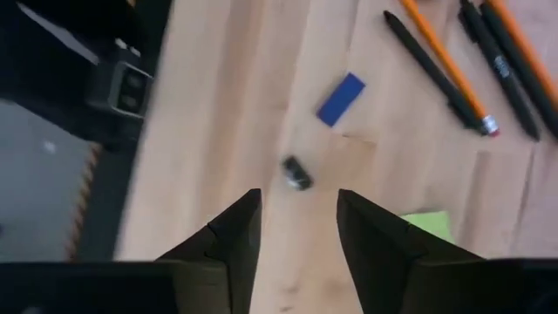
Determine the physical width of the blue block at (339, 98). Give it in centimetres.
roughly 1.9 centimetres

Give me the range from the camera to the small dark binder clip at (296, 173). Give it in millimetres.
Estimated at 266 millimetres.

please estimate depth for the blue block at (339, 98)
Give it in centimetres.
About 26.5 centimetres from the camera.

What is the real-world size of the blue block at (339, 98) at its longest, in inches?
around 2.0 inches

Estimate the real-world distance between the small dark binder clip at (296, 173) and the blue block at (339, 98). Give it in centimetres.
It comes to 8.0 centimetres.

